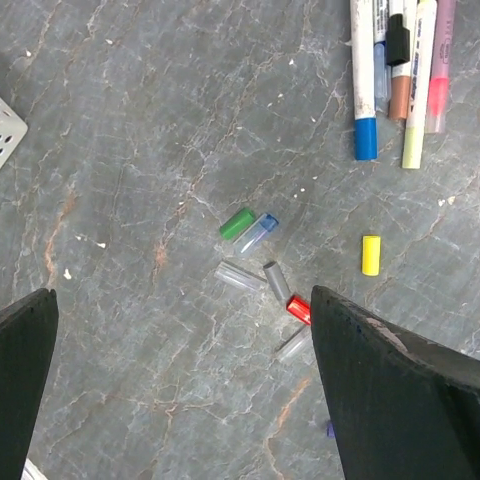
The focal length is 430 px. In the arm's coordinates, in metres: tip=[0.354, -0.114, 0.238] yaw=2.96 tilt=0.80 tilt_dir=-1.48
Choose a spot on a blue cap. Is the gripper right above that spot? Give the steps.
Blue cap: at (365, 124)
Spot straight below the gripper: (254, 232)
Gap right in the picture ≈ 0.083 m
Gap up in the picture ≈ 0.082 m
Picture right, in the arm's axes = (cos(yaw), sin(yaw)) = (cos(2.96), sin(2.96)) = (-0.984, 0.181)
Picture up, in the arm's axes = (-sin(yaw), cos(yaw)) = (-0.181, -0.984)
Move = gap right * picture right + gap up * picture up = 0.083 * (-0.984, 0.181) + 0.082 * (-0.181, -0.984) = (-0.097, -0.066) m
New position = tip + move = (0.354, -0.114) + (-0.097, -0.066) = (0.257, -0.180) m
Distance to move = sqrt((-0.097)^2 + (-0.066)^2) = 0.117 m
Lined up (within 0.02 m)? 0.117 >= 0.02, so no
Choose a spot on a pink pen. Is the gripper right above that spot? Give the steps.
Pink pen: at (438, 87)
Spot straight below the gripper: (254, 232)
Gap right in the picture ≈ 0.134 m
Gap up in the picture ≈ 0.109 m
Picture right, in the arm's axes = (cos(yaw), sin(yaw)) = (cos(2.96), sin(2.96)) = (-0.984, 0.181)
Picture up, in the arm's axes = (-sin(yaw), cos(yaw)) = (-0.181, -0.984)
Move = gap right * picture right + gap up * picture up = 0.134 * (-0.984, 0.181) + 0.109 * (-0.181, -0.984) = (-0.152, -0.083) m
New position = tip + move = (0.354, -0.114) + (-0.152, -0.083) = (0.202, -0.197) m
Distance to move = sqrt((-0.152)^2 + (-0.083)^2) = 0.173 m
Lined up (within 0.02 m)? 0.173 >= 0.02, so no
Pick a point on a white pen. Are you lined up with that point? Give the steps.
White pen: at (415, 134)
Spot straight below the gripper: (254, 232)
Gap right in the picture ≈ 0.119 m
Gap up in the picture ≈ 0.075 m
Picture right, in the arm's axes = (cos(yaw), sin(yaw)) = (cos(2.96), sin(2.96)) = (-0.984, 0.181)
Picture up, in the arm's axes = (-sin(yaw), cos(yaw)) = (-0.181, -0.984)
Move = gap right * picture right + gap up * picture up = 0.119 * (-0.984, 0.181) + 0.075 * (-0.181, -0.984) = (-0.131, -0.052) m
New position = tip + move = (0.354, -0.114) + (-0.131, -0.052) = (0.223, -0.166) m
Distance to move = sqrt((-0.131)^2 + (-0.052)^2) = 0.141 m
Lined up (within 0.02 m)? 0.141 >= 0.02, so no
